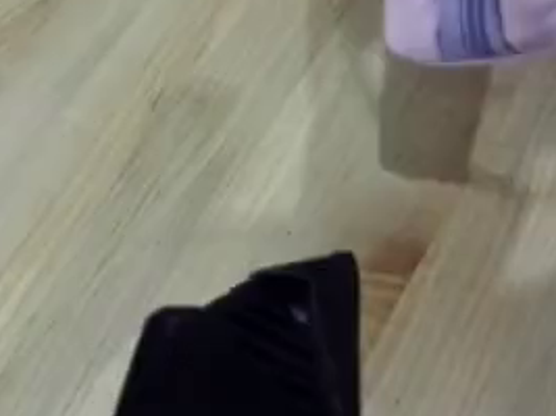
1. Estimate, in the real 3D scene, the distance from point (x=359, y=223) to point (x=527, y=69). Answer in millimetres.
110
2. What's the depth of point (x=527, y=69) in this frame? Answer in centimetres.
34.5
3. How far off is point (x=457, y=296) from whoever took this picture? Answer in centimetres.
30.6
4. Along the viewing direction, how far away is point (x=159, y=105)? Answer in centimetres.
36.5
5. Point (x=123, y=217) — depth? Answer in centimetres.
34.3
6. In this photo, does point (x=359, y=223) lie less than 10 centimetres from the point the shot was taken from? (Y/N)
N
